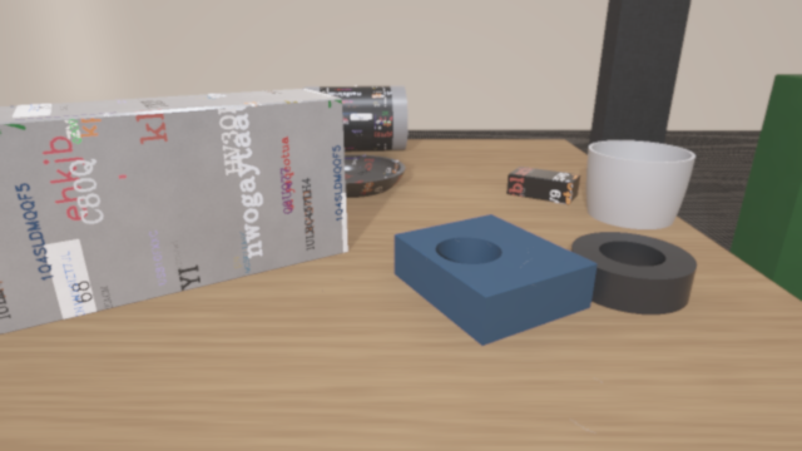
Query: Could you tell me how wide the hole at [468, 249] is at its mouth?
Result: 3 cm.
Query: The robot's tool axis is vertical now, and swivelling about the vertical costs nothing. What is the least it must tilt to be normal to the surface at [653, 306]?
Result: 90 deg.
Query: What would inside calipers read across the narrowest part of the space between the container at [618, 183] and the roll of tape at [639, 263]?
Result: 6 cm.
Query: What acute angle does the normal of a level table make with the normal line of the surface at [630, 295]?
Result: 90 deg.
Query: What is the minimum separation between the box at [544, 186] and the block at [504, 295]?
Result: 11 cm.
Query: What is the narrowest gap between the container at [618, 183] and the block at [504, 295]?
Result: 10 cm.
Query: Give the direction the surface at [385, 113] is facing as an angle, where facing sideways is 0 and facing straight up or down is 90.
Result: 19 deg.
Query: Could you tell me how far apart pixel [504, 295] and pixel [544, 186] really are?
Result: 21 cm.
